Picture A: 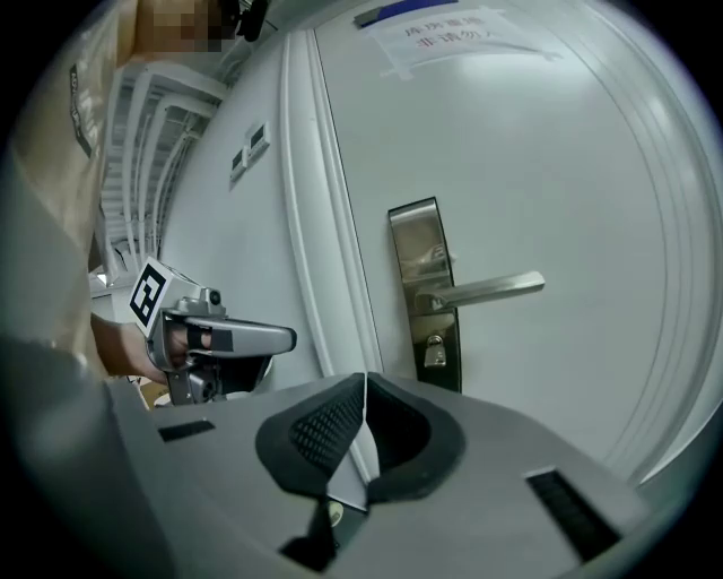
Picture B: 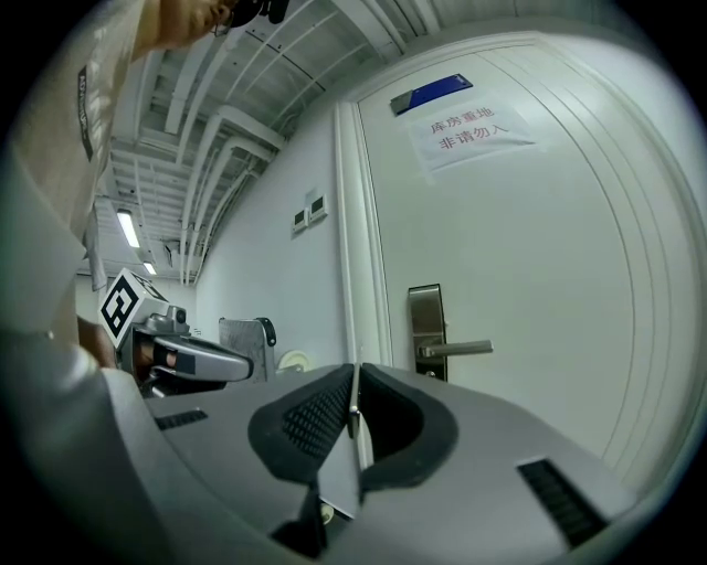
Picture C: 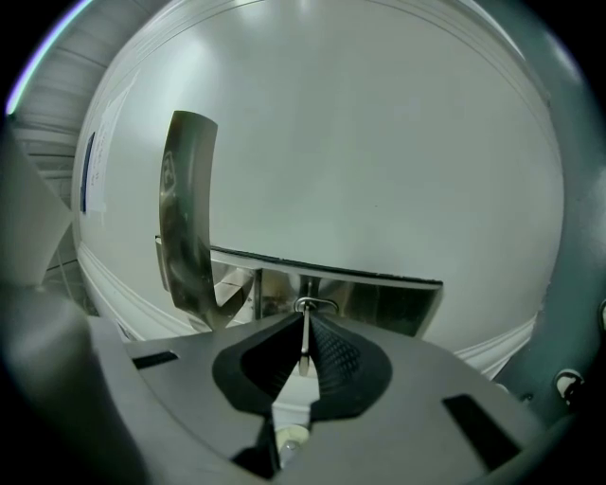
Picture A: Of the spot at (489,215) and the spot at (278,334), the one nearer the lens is the spot at (278,334).
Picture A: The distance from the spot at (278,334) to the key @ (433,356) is 17.7 cm.
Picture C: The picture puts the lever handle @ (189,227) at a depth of 6.0 cm.
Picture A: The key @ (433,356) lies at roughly 19.5 cm from the camera.
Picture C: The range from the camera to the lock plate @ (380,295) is 11.8 cm.
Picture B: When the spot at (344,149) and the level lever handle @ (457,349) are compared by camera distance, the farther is the spot at (344,149).
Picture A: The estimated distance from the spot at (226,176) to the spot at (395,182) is 61.8 cm.
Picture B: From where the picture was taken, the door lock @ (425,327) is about 33.5 cm away.
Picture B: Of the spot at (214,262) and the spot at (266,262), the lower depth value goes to the spot at (266,262).
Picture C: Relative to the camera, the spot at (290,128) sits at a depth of 10.1 cm.
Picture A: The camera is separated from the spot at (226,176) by 43.0 cm.
